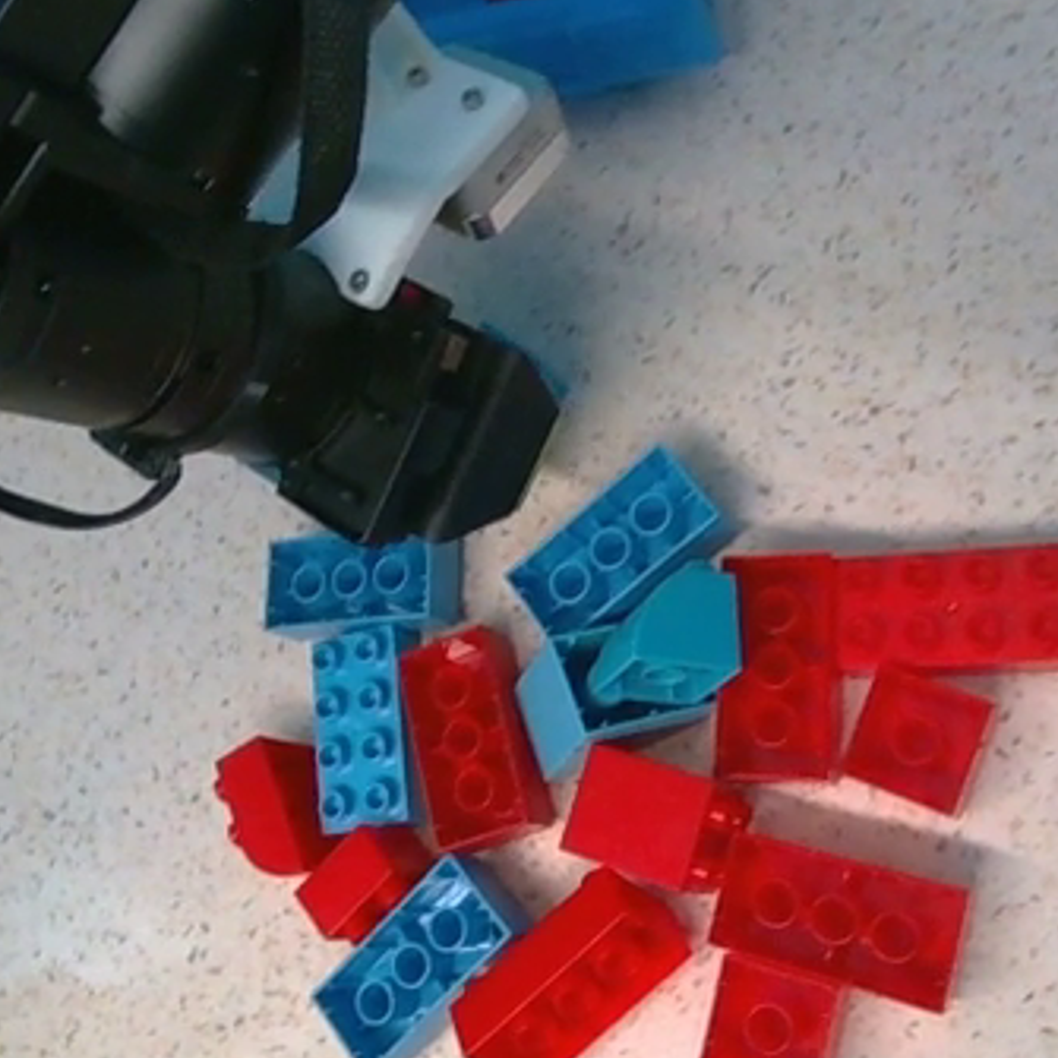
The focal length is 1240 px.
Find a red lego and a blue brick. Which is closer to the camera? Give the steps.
Red lego: at (611, 942), depth: about 33.6 cm
Blue brick: at (399, 983), depth: about 37.2 cm
Comparison: 33.6 < 37.2
Answer: red lego
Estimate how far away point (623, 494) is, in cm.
38.2
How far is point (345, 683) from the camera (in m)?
0.401
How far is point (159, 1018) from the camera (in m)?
0.423
